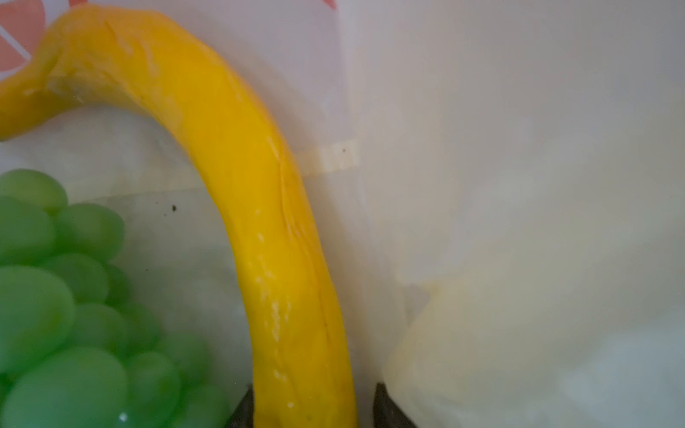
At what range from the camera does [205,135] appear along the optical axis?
3.02 inches

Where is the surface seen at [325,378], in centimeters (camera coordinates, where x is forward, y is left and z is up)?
(7.0, 0.5, -3.9)

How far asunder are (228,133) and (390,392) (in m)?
0.091

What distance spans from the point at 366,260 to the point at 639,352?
8.8cm

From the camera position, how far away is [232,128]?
0.250ft

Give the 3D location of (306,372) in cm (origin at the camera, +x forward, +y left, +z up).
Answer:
(6.9, 0.9, -3.7)

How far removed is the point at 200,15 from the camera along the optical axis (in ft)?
0.362

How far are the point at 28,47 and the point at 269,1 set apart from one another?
0.100 m

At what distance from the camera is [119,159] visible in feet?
0.341

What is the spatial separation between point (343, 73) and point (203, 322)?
0.097 metres

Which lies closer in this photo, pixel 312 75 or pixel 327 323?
pixel 327 323

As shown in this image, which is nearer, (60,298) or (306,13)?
(60,298)

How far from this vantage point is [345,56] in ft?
0.352

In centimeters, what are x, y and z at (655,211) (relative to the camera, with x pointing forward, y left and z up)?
(10.1, -9.8, 0.0)

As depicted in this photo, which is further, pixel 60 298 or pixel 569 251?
pixel 569 251

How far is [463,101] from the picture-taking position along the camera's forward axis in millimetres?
106

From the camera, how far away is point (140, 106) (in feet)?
0.286

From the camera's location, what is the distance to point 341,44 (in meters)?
0.108

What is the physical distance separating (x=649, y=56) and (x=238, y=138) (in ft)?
0.434

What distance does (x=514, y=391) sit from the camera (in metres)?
0.095

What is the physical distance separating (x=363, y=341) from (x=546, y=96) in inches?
3.86
